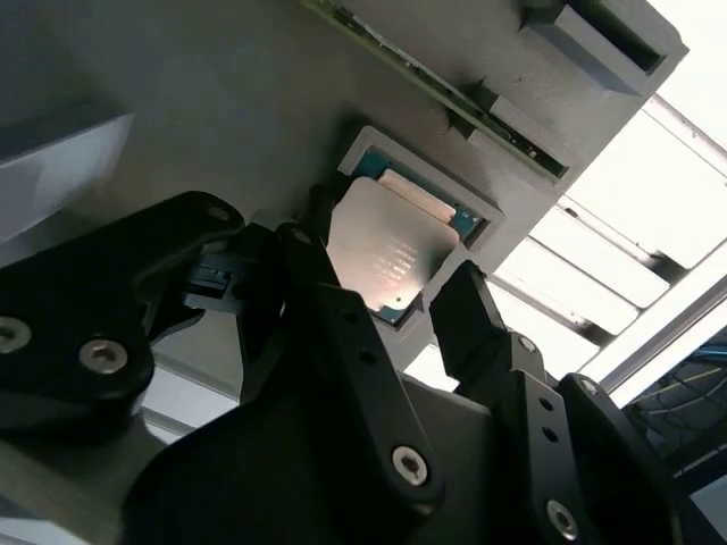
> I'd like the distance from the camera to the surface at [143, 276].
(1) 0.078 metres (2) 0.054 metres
(1) 0.078 metres
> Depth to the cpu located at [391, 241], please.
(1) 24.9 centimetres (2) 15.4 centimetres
(2) 15.4 centimetres
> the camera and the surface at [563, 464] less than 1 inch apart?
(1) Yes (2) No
(2) No
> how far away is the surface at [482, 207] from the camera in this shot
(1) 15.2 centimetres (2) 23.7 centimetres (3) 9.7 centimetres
(1) 15.2 centimetres
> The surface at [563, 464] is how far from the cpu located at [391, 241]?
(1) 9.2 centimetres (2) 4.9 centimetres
(1) 9.2 centimetres
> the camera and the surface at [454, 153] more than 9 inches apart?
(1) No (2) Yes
(1) No
